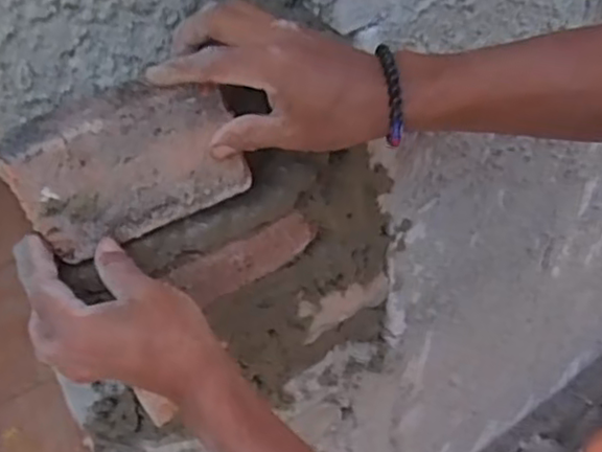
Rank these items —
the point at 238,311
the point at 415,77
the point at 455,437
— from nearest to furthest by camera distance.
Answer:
the point at 415,77 → the point at 238,311 → the point at 455,437

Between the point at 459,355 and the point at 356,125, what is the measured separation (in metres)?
0.549

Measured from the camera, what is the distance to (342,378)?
0.750m

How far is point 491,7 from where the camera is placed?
0.502 m

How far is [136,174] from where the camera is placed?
441 mm

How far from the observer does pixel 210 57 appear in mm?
407

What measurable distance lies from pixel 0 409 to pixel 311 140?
4.218 feet

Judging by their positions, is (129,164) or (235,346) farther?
(235,346)

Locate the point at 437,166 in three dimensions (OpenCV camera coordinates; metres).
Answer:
(0.120, -0.052, 0.596)

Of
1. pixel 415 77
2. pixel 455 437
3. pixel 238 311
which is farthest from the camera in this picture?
pixel 455 437

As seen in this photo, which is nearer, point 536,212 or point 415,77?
point 415,77

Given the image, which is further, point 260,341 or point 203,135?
point 260,341

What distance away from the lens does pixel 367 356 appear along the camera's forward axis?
0.750m

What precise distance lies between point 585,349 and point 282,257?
87.0cm

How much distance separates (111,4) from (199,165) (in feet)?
0.368

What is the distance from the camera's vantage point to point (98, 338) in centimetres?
40.3

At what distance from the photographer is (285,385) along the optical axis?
69.9 cm

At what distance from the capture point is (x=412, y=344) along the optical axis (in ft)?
2.591

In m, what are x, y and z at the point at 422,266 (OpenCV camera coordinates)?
(0.123, 0.041, 0.685)

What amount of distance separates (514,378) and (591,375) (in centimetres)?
32.3

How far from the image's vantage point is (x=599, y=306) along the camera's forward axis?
3.653ft

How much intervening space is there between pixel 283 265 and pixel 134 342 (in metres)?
0.201

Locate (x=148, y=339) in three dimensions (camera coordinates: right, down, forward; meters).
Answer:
(-0.090, 0.067, 0.403)
